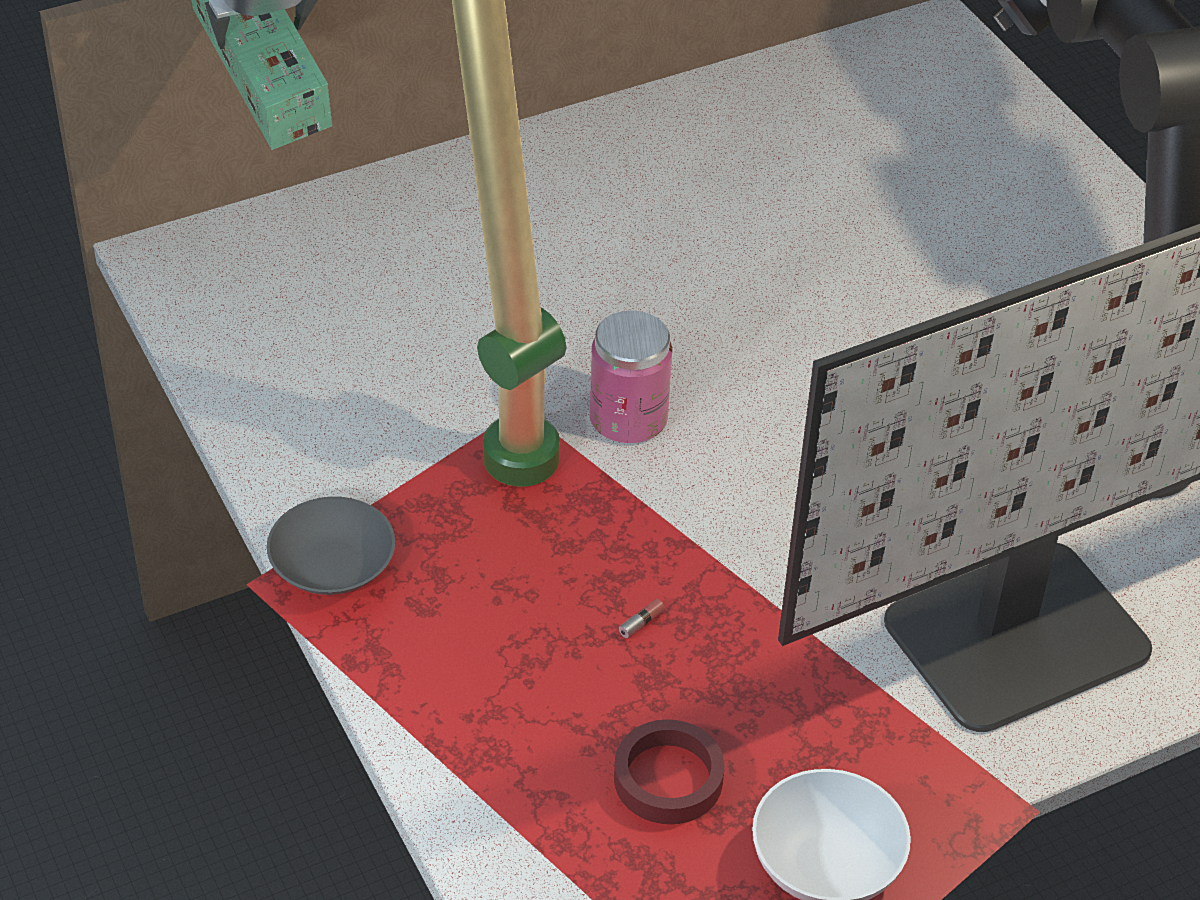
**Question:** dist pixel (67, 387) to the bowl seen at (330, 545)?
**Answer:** They're about 120 cm apart.

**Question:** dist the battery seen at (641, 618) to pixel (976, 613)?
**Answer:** They're about 33 cm apart.

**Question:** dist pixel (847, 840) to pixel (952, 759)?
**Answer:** They're about 14 cm apart.

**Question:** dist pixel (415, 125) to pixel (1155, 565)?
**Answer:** They're about 99 cm apart.

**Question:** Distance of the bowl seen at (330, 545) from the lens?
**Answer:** Roughly 234 cm from the viewpoint.

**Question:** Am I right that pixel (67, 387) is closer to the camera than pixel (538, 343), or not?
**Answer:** no

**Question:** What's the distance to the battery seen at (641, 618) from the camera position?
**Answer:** Roughly 228 cm.

